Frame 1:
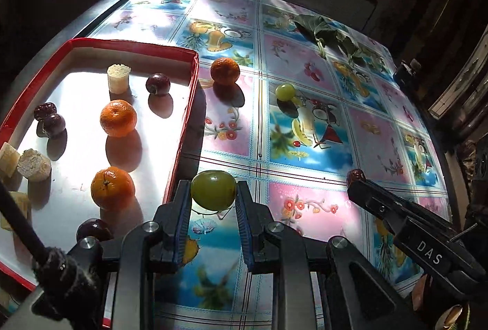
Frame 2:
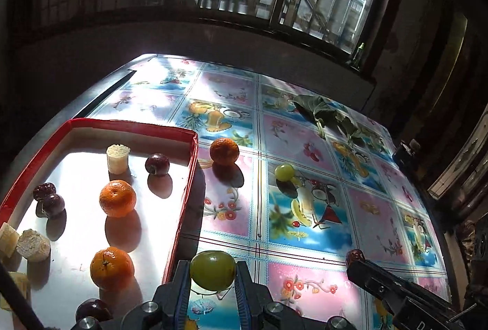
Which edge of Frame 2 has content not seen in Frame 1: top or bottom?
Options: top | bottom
top
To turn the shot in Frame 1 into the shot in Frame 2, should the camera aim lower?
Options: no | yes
no
